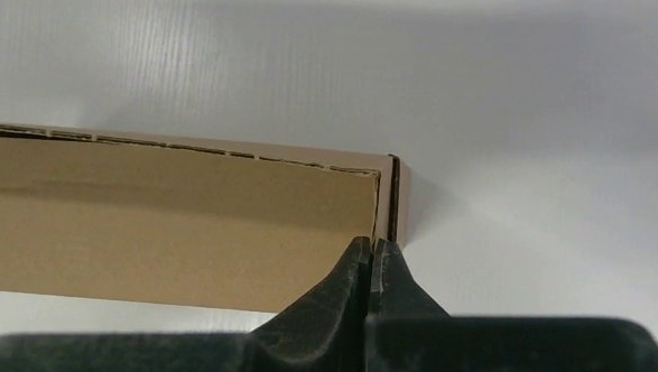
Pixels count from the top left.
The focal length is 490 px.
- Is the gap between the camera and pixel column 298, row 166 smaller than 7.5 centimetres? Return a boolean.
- False
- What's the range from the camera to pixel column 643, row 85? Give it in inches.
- 12.9 inches.
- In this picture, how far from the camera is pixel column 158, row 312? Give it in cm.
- 38.6 centimetres.
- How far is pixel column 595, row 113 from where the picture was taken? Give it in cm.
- 33.3 centimetres.
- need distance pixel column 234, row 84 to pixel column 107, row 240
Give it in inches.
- 8.3 inches.
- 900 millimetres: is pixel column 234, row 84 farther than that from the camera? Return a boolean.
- False
